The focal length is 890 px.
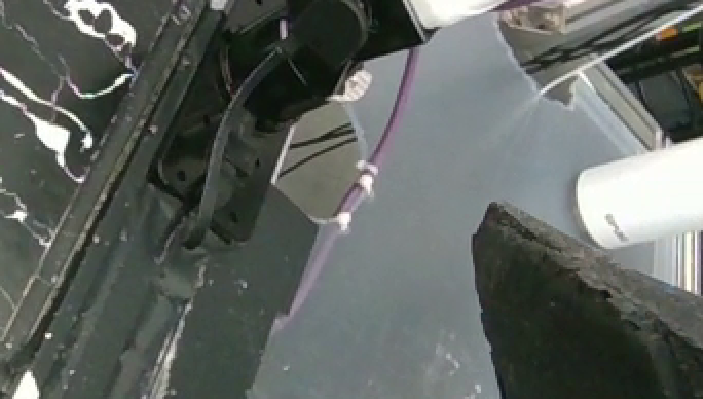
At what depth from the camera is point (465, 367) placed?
620mm

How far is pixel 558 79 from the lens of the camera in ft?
2.590

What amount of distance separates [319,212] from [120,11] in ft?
0.568

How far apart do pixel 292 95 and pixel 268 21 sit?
0.049 meters

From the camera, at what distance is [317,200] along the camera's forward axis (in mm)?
550

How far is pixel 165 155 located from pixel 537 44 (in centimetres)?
42.3

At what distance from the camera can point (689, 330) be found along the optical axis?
0.312ft

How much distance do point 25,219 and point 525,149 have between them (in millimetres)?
457

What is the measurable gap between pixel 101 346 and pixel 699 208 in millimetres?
492

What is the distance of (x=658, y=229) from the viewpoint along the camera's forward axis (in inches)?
29.86

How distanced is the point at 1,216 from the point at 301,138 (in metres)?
0.202

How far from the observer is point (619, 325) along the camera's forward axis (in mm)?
101

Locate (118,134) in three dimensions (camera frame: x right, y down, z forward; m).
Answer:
(-0.122, -0.034, 0.452)

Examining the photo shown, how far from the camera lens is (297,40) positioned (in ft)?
1.478

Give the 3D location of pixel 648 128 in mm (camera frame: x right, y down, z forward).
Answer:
(293, -74, 939)

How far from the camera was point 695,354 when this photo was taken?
0.292ft

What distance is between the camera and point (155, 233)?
1.494ft

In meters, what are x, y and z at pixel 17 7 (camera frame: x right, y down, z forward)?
(-0.168, -0.096, 0.423)
